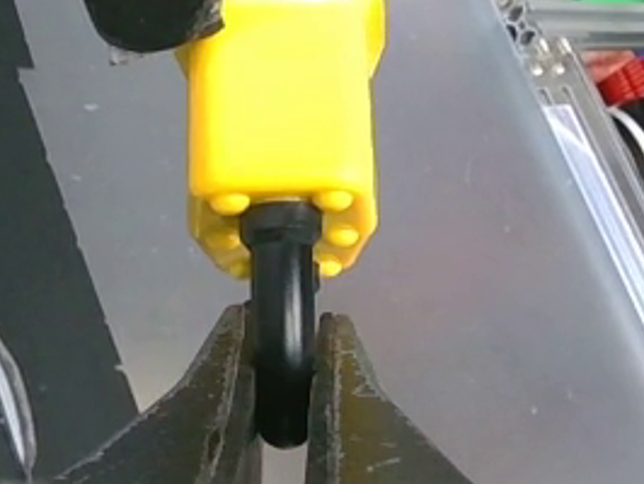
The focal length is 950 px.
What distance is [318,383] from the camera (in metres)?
0.11

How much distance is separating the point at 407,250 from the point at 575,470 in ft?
0.53

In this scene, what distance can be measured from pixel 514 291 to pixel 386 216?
10.2cm

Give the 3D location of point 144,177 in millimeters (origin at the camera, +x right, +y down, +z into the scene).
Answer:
(-85, -31, 454)

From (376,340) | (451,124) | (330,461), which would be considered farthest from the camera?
(451,124)

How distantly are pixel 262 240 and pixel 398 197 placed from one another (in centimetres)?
44.1

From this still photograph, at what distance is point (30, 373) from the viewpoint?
0.38 meters

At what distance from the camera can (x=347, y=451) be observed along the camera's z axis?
0.09 meters

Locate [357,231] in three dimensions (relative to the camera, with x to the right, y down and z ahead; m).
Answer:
(0.005, -0.001, 0.124)

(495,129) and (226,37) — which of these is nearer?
(226,37)

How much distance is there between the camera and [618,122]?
80.2 centimetres

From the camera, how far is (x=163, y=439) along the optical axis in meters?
0.09

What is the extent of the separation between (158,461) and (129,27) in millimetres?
53

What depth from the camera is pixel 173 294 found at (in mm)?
439

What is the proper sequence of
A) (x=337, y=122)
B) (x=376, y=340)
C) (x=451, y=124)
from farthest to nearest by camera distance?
1. (x=451, y=124)
2. (x=376, y=340)
3. (x=337, y=122)

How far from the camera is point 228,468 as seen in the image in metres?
0.09

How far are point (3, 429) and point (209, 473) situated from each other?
0.31 meters

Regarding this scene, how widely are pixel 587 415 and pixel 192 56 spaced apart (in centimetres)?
50.9

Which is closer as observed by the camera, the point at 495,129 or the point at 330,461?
the point at 330,461

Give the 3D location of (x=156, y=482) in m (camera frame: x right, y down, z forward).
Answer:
(-0.014, 0.021, 0.082)

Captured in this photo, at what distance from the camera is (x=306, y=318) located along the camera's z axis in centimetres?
11.9

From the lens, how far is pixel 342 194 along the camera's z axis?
116mm
